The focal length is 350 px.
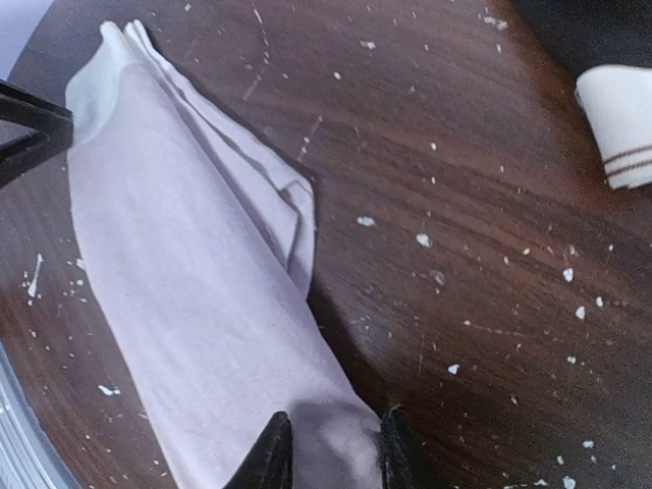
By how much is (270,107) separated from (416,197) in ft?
0.218

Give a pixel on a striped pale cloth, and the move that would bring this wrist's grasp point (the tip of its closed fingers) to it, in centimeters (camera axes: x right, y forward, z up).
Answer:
(616, 122), offset (7.9, -2.2, 8.8)

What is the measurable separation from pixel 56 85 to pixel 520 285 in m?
0.337

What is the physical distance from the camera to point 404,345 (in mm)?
99

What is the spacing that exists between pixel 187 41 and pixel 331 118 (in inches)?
4.08

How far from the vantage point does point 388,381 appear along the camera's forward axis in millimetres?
99

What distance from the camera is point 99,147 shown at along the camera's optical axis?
152 millimetres

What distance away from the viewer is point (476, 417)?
89mm

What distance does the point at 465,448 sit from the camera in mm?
88

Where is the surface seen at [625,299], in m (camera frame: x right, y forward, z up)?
(0.090, 0.078, -0.017)

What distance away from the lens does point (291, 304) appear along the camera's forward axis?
106mm

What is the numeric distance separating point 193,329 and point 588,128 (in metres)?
0.154

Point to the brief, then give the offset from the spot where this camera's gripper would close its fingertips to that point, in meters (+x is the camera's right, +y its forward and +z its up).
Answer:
(194, 285), offset (-0.051, 0.025, 0.039)

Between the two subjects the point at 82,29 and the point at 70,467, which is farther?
the point at 82,29

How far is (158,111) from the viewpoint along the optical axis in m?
0.137

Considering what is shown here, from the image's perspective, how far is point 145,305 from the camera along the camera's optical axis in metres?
0.125

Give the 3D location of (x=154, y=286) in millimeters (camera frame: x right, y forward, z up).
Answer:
(-70, 124, -18)

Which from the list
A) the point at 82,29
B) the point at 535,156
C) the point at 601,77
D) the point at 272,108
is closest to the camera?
the point at 601,77
